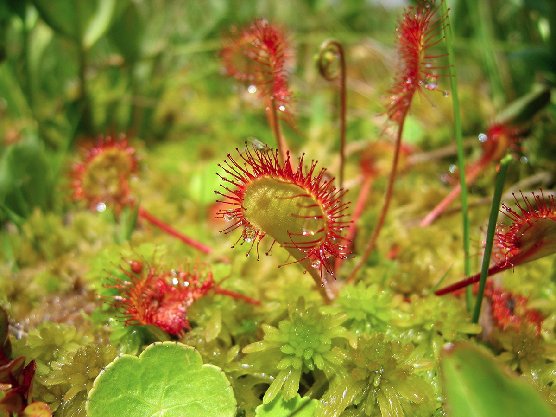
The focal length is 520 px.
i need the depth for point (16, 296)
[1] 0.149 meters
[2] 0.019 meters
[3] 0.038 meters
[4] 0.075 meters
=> 4
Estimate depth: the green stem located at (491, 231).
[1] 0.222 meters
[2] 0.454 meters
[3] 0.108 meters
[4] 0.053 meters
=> 4
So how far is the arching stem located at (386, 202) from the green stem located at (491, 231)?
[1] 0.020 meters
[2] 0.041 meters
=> 1
